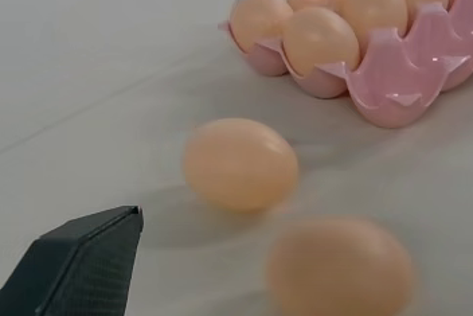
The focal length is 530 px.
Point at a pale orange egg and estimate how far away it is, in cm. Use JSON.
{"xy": [316, 34], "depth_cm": 26.4}
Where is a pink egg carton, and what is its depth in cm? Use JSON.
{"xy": [399, 77], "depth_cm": 25.7}
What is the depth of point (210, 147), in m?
0.197
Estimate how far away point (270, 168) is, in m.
0.201
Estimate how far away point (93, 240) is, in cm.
7.8
